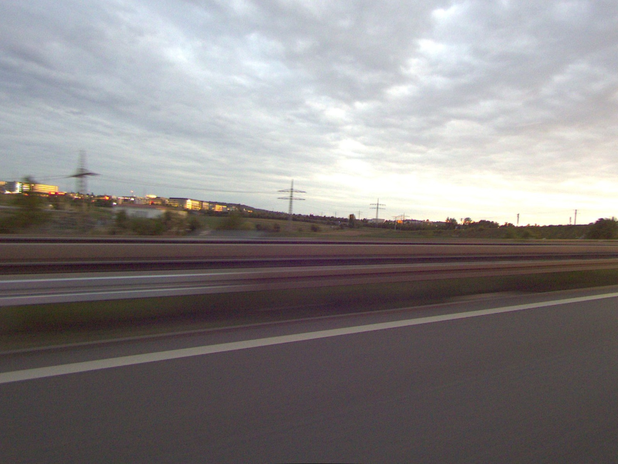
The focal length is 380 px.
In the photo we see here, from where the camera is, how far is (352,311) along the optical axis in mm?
6812

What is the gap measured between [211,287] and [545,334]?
205 inches

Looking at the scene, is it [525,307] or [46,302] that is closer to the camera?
[46,302]

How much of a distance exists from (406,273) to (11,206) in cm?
9599

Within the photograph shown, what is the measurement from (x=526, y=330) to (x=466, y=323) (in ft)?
2.97

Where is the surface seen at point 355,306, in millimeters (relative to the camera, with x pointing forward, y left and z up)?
(7260, -905, -1362)

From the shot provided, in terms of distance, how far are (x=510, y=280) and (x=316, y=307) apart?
22.6ft

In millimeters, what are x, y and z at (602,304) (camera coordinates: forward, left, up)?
(8352, -6623, -1566)

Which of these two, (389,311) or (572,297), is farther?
(572,297)

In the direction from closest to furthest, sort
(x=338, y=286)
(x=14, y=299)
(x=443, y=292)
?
(x=14, y=299), (x=338, y=286), (x=443, y=292)

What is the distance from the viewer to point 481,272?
358 inches

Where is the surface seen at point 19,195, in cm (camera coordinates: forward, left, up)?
(8100, 5992, 717)

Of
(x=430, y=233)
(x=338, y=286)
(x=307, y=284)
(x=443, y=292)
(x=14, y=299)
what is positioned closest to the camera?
(x=14, y=299)

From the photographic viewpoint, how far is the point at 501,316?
22.6 ft

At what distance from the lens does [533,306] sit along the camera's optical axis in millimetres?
7983

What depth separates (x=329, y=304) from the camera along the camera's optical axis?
285 inches

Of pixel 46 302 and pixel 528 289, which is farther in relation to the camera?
pixel 528 289

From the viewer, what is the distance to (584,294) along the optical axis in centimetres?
972

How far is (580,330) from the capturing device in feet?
19.3

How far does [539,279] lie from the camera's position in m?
11.4

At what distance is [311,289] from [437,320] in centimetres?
254

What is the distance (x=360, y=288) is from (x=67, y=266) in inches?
233

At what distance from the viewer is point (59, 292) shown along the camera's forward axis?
5034mm
